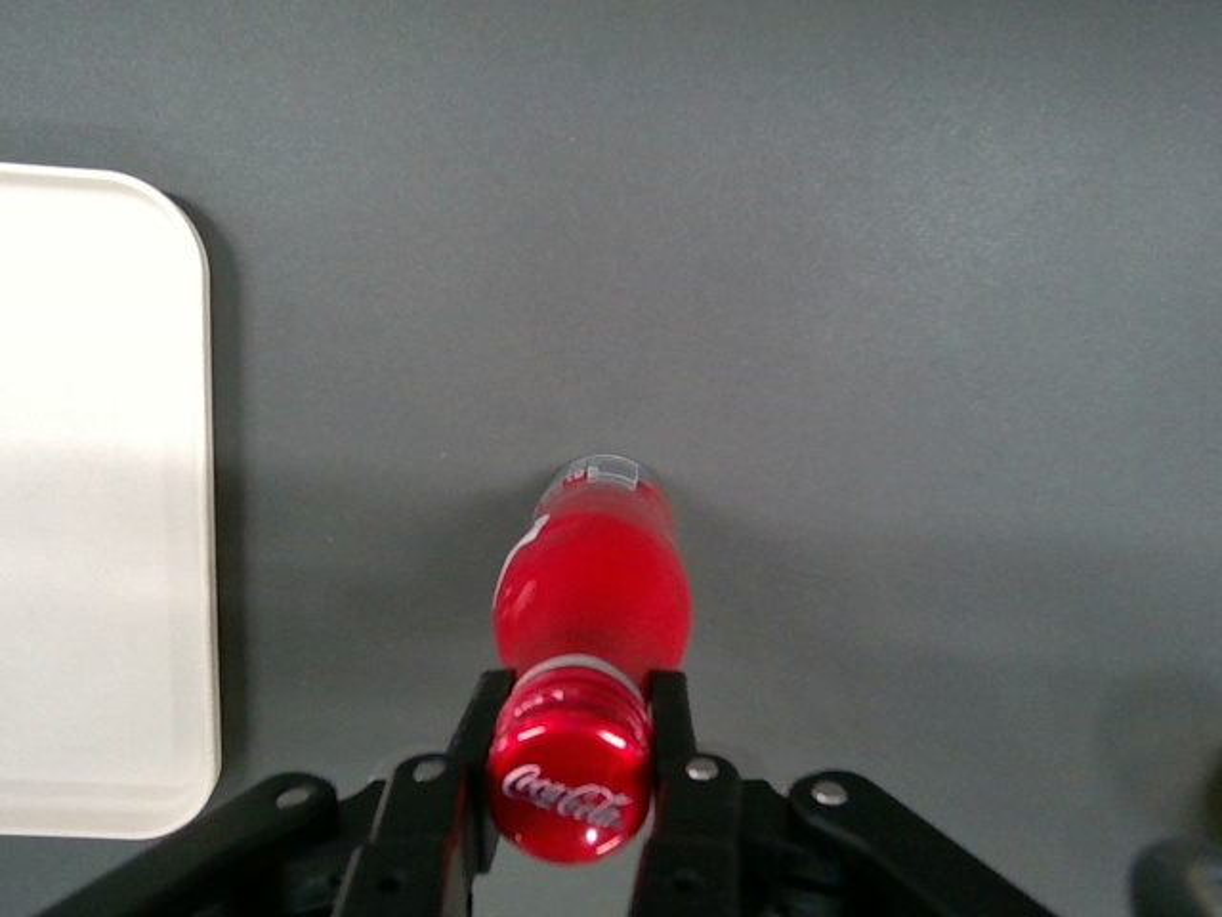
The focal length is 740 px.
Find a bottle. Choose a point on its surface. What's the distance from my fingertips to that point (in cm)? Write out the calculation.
Where the fingertips would meet: at (573, 712), depth ≈ 15.5 cm
Bottle: at (592, 602), depth ≈ 16.4 cm
Ahead = object depth − fingertip depth = 16.4 − 15.5 = 0.9 cm
Right of the fingertips ≈ 0.4 cm
Down from the fingertips ≈ -2.1 cm
Distance = √(ahead² + right² + down²) = √(0.9² + 0.4² + (-2.1)²) = 2.3 cm
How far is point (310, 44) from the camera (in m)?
0.261
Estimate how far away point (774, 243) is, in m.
0.275
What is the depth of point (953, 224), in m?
0.276
